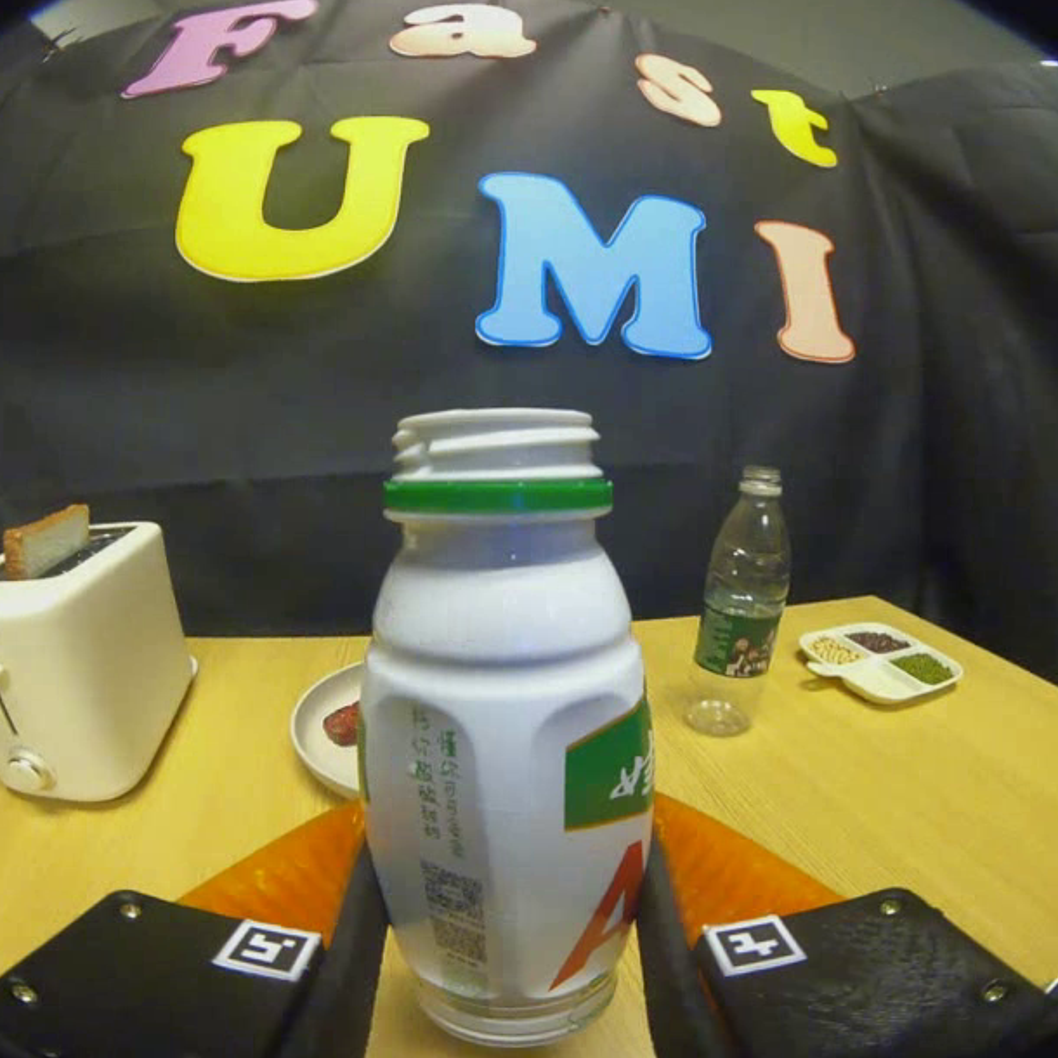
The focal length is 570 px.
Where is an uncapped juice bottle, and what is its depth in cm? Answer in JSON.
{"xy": [503, 739], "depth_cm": 8.0}
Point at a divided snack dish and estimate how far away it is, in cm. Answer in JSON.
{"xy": [881, 663], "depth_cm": 48.1}
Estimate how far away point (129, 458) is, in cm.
50.3
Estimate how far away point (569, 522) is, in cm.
8.7
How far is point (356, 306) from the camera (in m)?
0.555
